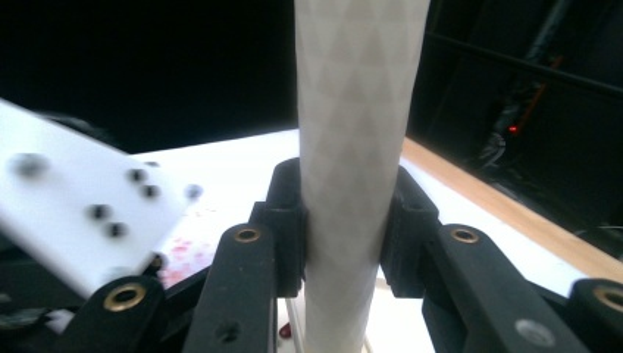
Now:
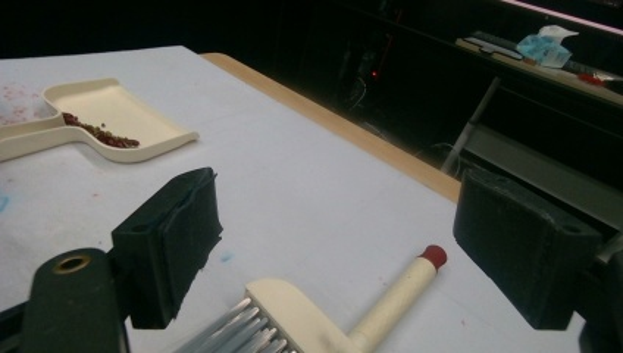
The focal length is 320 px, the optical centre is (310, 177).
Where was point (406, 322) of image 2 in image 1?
out of view
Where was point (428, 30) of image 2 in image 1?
[599, 79]
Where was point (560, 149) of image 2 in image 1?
out of view
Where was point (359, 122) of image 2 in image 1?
[489, 183]
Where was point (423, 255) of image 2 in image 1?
out of view
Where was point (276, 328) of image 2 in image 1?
out of view
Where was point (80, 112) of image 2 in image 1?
hidden
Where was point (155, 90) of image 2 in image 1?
hidden
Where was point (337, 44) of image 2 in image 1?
[480, 98]
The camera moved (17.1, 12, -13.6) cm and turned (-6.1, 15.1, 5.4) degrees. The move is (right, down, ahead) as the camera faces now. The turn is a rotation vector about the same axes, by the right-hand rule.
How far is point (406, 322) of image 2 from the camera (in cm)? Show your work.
Same point in image 1: out of view, so can't triangulate
Depth by eye ≈ 25.8 cm
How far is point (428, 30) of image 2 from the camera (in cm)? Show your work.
Same point in image 1: (599, 79)
Lens distortion: small
Corrected for the turn = (599, 79) rotated by (6.1, -15.1, -5.4) degrees = (471, 41)
Shift in x = 471 - 428 = 43 px
Pixels from centre = 471 - 310 = 161 px
Depth = (focal length × move right - pixels from centre × move ahead) / shift = (320 × 17.1 - 161 × (-13.6)) / 43 = (5472 - (-2189.6)) / 43 = 7661.6 / 43 = 178.2 cm
